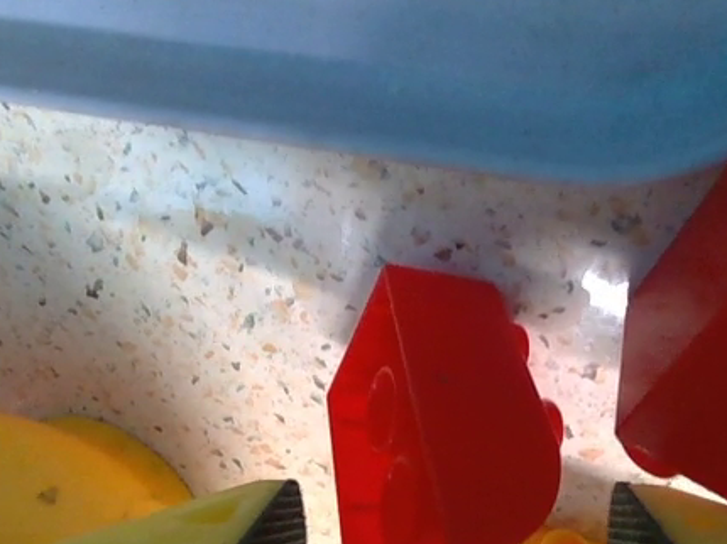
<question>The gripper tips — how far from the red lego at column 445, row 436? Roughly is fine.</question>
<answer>The gap is 1 inch.</answer>
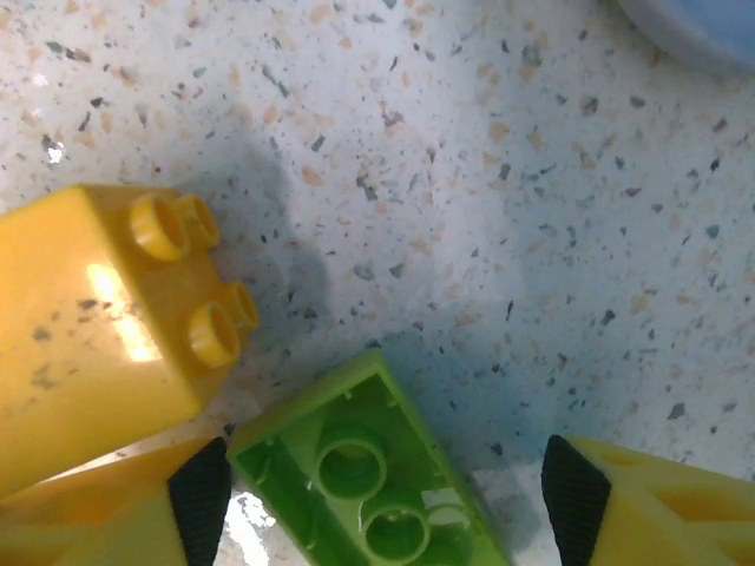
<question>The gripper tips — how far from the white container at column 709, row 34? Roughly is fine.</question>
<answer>The gap is 4 inches.</answer>
